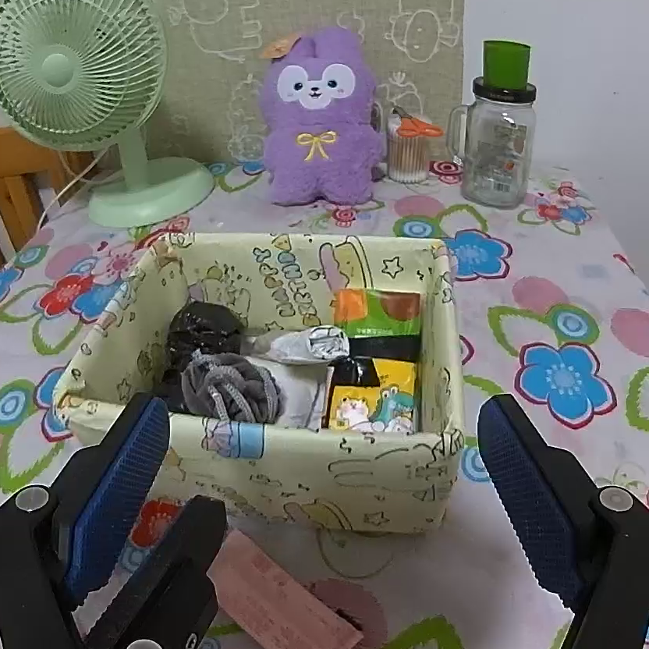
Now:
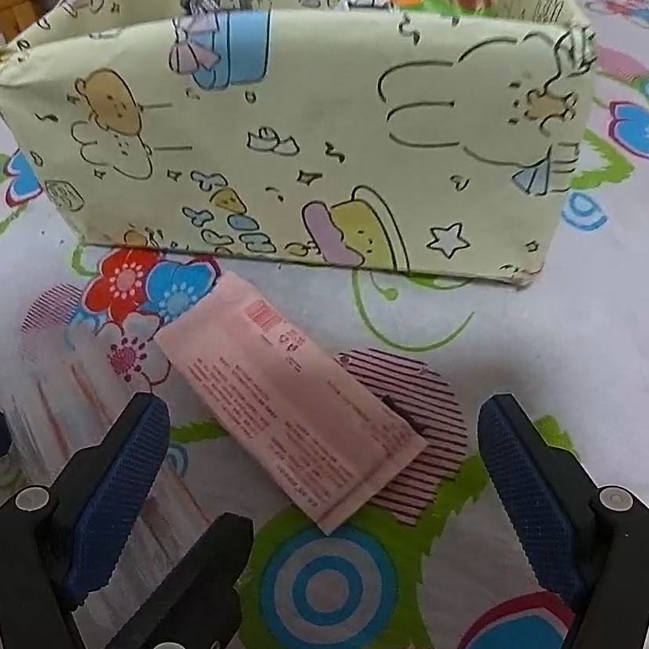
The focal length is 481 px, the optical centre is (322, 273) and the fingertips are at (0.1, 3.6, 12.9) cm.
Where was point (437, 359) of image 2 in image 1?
[370, 583]
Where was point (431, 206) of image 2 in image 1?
[364, 506]
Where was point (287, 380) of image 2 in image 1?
[279, 602]
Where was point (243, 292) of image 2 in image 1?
[247, 547]
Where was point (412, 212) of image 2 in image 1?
[352, 508]
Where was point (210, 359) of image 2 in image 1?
[230, 590]
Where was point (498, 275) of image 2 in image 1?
[409, 531]
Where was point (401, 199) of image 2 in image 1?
[345, 503]
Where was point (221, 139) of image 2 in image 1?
[233, 476]
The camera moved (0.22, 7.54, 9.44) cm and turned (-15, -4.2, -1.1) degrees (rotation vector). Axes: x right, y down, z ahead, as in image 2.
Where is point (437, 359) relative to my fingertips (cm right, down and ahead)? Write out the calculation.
Same point in image 1: (370, 583)
Lens distortion: too large to triangulate
Depth ≈ 15.2 cm
Right of the camera ≈ 3.8 cm
Down from the camera ≈ 2.8 cm
Offset = (right, down, depth) − fingertips = (3.8, 2.8, 15.2) − (0.1, 3.6, 12.9) = (3.7, -0.8, 2.3) cm
Would the fingertips close on that exact spot? no
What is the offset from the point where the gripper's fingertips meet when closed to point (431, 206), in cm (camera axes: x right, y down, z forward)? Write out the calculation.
Same point in image 1: (364, 506)
Lens distortion: too large to triangulate
Depth ≈ 14.2 cm
Right of the camera = (x − centre x) × depth / focal length = (431 − 322) × 14.2 / 481 = 3.2 cm
Down from the camera = (y − centre y) × depth / focal length = (206 − 273) × 14.2 / 481 = -2.0 cm
Offset = (right, down, depth) − fingertips = (3.2, -2.0, 14.2) − (0.1, 3.6, 12.9) = (3.1, -5.6, 1.3) cm
Would the fingertips close on that exact spot? no
